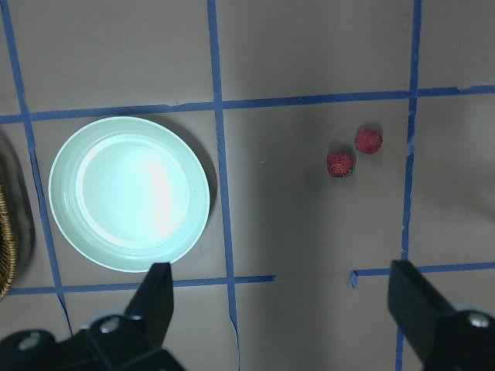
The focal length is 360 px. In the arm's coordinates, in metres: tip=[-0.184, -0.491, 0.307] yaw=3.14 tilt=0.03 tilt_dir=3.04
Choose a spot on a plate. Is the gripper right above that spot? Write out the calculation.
Plate: at (129, 193)
Going straight down, the gripper lands at: (261, 163)
Error right in the picture ≈ -0.171 m
Error up in the picture ≈ -0.035 m
Picture right, in the arm's axes = (cos(yaw), sin(yaw)) = (cos(3.14), sin(3.14)) = (-1.000, 0.002)
Picture up, in the arm's axes = (-sin(yaw), cos(yaw)) = (-0.002, -1.000)
Move = error right · picture right + error up · picture up = -0.171 · (-1.000, 0.002) + (-0.035) · (-0.002, -1.000) = (0.171, 0.035) m
Goal = tip + move = (-0.184, -0.491) + (0.171, 0.035) = (-0.013, -0.456) m
Length of the move = √(0.171² + 0.035²) = 0.175 m
Lined up (within 0.02 m)? 0.175 ≥ 0.02, so no
